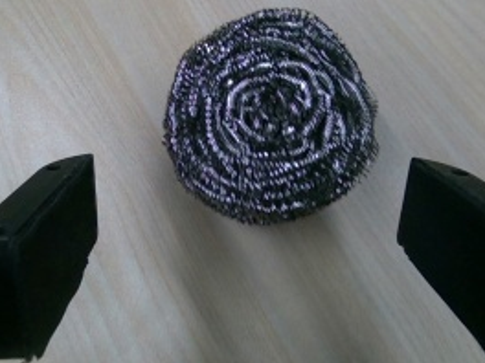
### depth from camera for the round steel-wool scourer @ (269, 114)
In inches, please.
Around 4.0 inches

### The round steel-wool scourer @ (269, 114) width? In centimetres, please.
Around 5.4 centimetres

